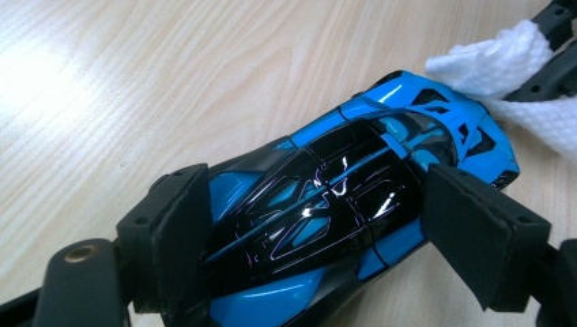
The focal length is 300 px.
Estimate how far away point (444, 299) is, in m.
0.114
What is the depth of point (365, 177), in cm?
10.1
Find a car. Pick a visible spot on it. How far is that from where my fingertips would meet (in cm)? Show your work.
Where the fingertips would meet: at (313, 183), depth ≈ 11.4 cm
Car: at (317, 196), depth ≈ 9.4 cm
Forward = object depth − fingertip depth = 9.4 − 11.4 = -2.0 cm
Right of the fingertips ≈ 0.0 cm
Down from the fingertips ≈ 0.3 cm
Distance = √(forward² + right² + down²) = √((-2.0)² + 0.0² + 0.3²) = 2.0 cm
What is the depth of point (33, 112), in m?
0.161
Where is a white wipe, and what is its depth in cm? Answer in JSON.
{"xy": [486, 68], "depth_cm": 11.4}
